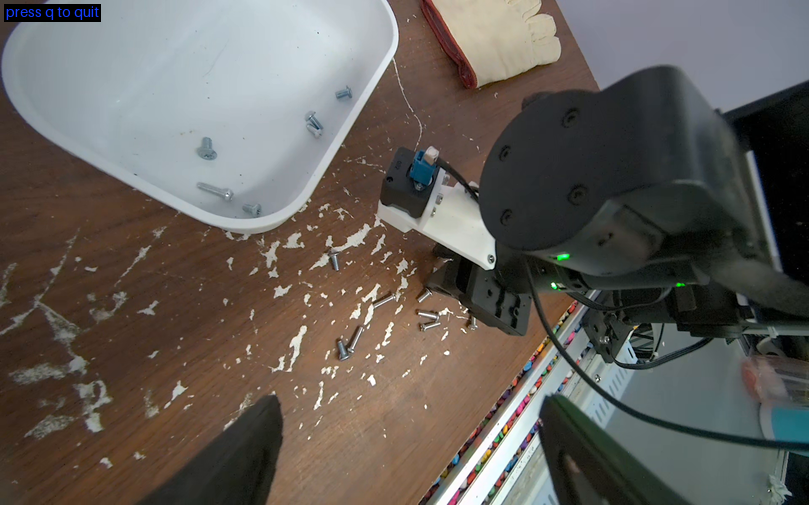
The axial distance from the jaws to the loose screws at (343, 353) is 12 cm.
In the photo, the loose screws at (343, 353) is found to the left of the gripper.
